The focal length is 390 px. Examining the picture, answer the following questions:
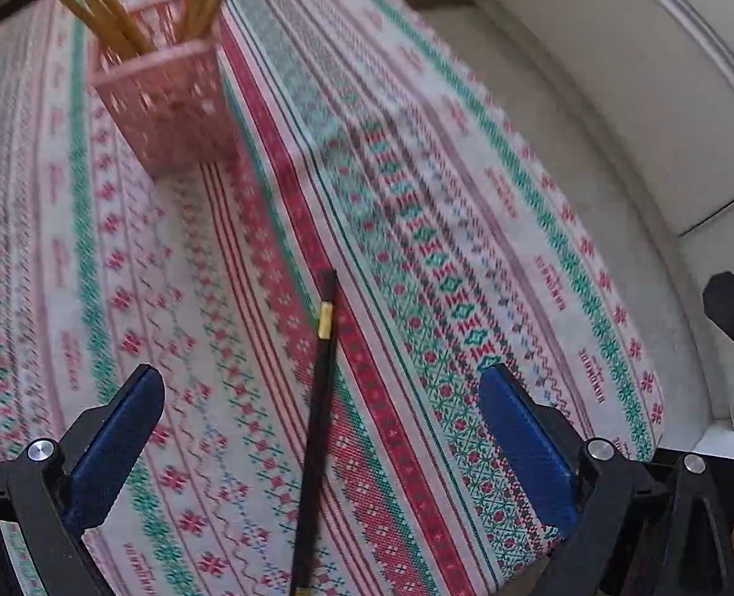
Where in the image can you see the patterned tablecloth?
(450,241)

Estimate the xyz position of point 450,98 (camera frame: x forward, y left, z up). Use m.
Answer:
(0.275, -0.070, 0.155)

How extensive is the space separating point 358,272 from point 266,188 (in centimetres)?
8.1

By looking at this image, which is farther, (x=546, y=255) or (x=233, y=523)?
(x=546, y=255)

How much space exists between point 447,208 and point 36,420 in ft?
1.009

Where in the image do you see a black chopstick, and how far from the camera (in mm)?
[316, 449], 198 mm

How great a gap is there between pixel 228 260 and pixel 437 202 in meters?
0.138

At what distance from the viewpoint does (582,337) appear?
0.766 feet

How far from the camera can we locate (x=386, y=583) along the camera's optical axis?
0.591 feet

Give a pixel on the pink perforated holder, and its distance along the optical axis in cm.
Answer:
[170,108], 18.9 cm

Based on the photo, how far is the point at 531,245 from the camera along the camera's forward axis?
248mm

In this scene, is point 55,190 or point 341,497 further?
point 55,190

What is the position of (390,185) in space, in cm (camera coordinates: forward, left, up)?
(24.8, -1.7, 7.4)

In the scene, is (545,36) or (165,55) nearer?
(165,55)

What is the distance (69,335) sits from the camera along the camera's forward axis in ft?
0.635

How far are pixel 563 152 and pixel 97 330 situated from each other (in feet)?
2.688

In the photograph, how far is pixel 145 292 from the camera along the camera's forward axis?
0.209 m

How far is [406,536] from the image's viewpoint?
0.190 m

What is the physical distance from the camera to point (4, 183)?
209 millimetres

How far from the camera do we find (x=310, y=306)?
220 mm
